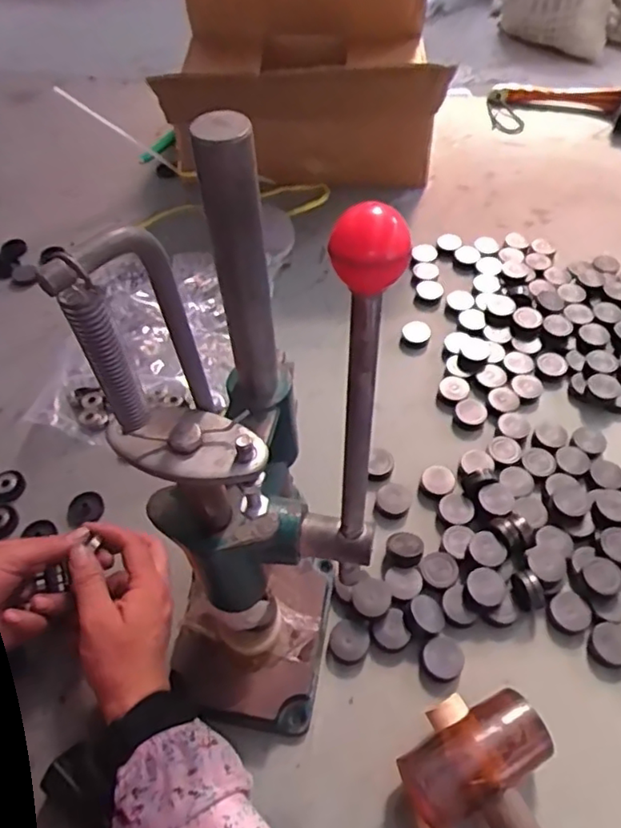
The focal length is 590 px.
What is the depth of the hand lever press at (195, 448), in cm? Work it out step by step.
Edges: (247, 118), (175, 672)
Real size: about 33.1 cm
Size in the image = sqrt((247 - 175)^2 + (672 - 118)^2) = 559 px
Distance from the camera = focal length * real size / size in the image = 590 * 33.1 / 559 = 34.9 cm
